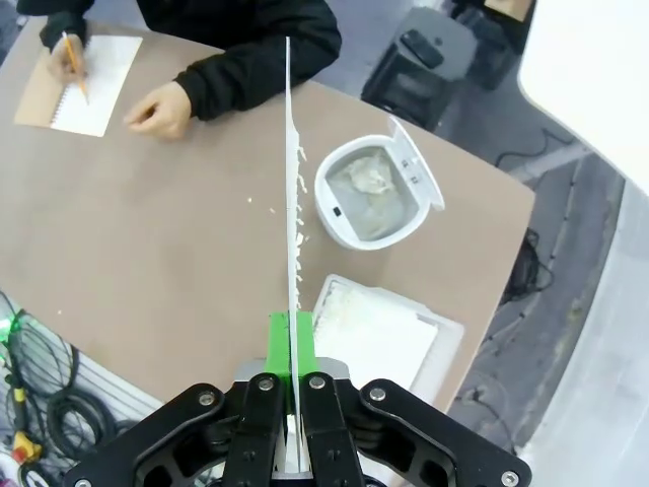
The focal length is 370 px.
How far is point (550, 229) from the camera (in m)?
1.472
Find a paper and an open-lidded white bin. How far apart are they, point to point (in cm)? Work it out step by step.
Paper: at (109, 53), depth ≈ 55.7 cm
Open-lidded white bin: at (377, 190), depth ≈ 47.6 cm
Difference across the image ≈ 57.6 cm
Depth difference = 55.7 - 47.6 = 8.1 cm
Total distance = √(difference across the image² + depth difference²) = √(57.6² + 8.1²) = 58.2 cm
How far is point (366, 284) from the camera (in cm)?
57.0
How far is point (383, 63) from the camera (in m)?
1.164
